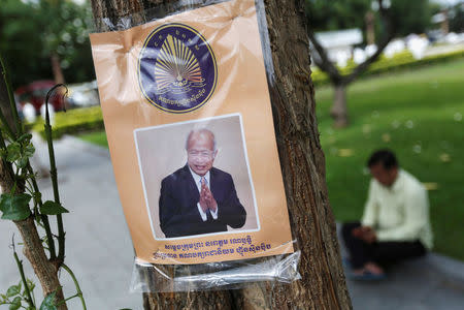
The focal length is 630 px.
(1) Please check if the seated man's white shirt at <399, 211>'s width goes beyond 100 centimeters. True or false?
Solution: False.
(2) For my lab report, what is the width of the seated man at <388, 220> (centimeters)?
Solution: 60 centimeters.
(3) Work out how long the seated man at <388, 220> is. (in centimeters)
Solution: 86 centimeters.
